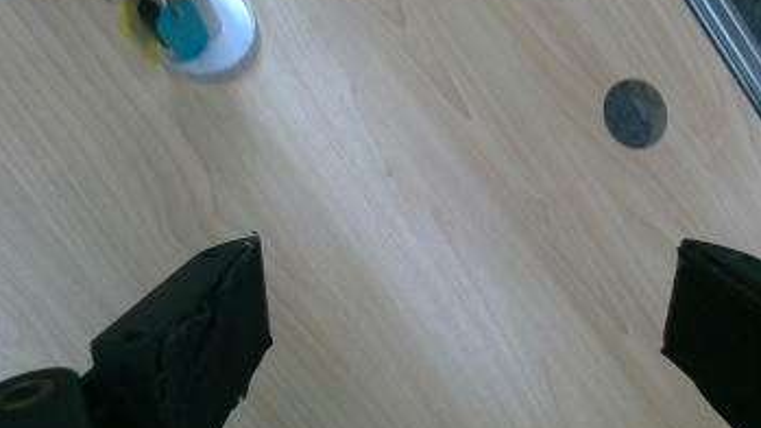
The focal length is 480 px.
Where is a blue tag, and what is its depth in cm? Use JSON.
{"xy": [179, 25], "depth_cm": 22.1}
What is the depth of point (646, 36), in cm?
33.3
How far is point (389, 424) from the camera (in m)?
0.281
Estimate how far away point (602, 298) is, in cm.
31.4
